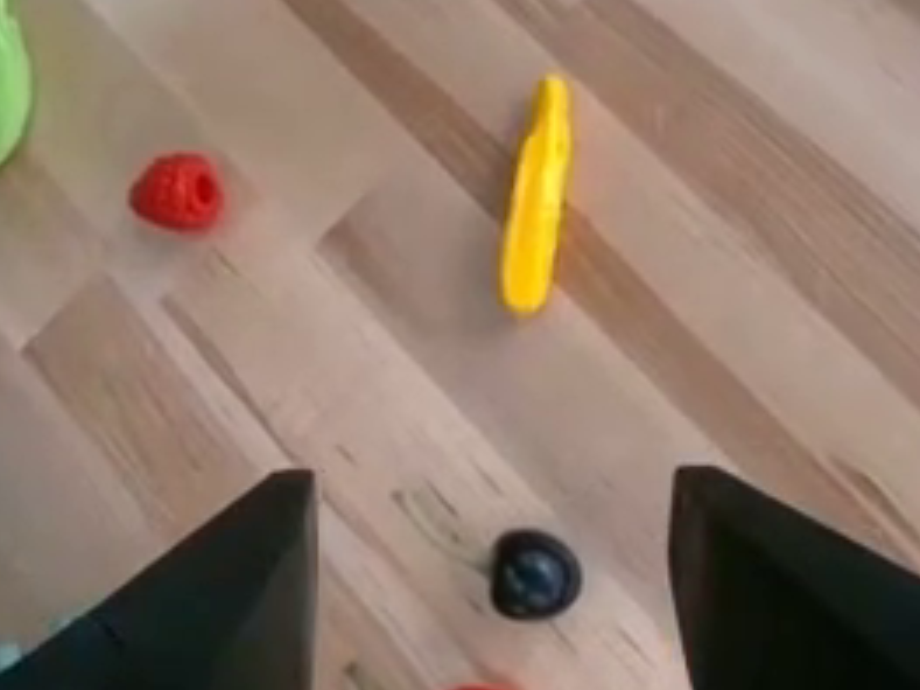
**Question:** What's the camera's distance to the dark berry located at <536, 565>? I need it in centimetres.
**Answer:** Looks like 28.9 centimeters.

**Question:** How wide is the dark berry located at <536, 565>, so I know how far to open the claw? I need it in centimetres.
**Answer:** That'd be about 2.2 centimeters.

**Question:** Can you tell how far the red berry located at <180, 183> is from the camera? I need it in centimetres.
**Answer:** Depth: 32.6 centimeters.

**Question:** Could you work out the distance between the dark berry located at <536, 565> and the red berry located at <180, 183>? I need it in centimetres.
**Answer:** roughly 14.6 centimeters

